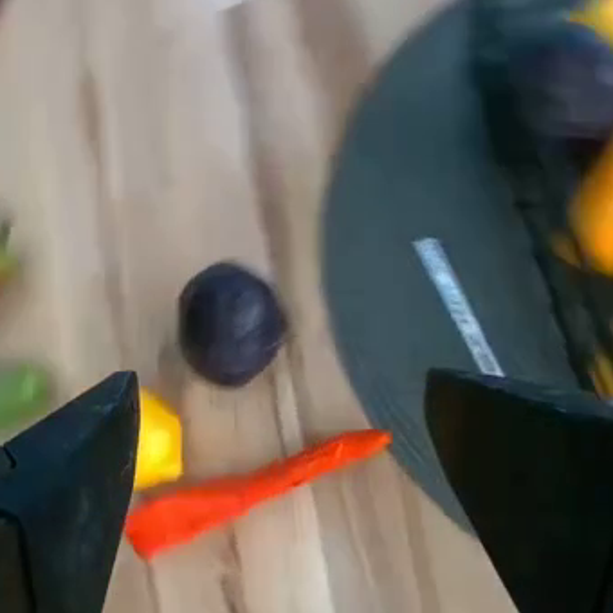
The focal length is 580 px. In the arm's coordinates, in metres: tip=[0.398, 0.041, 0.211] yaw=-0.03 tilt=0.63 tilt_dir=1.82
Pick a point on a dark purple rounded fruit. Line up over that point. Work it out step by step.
Dark purple rounded fruit: pixel (233, 327)
Going straight down, the gripper lands at: (327, 423)
Gap right in the image ≈ -0.043 m
Gap up in the image ≈ 0.045 m
Image right, in the arm's axes = (cos(yaw), sin(yaw)) = (cos(-0.03), sin(-0.03)) = (1.000, -0.030)
Image up, in the arm's axes = (-sin(yaw), cos(yaw)) = (0.030, 1.000)
Move = gap right × image right + gap up × image up = -0.043 × (1.000, -0.030) + 0.045 × (0.030, 1.000) = (-0.042, 0.046) m
New position = tip + move = (0.398, 0.041) + (-0.042, 0.046) = (0.356, 0.087) m
Length of the move = √((-0.042)² + 0.046²) = 0.062 m
Lined up to begin with (within 0.02 m)? 0.062 ≥ 0.02, so no
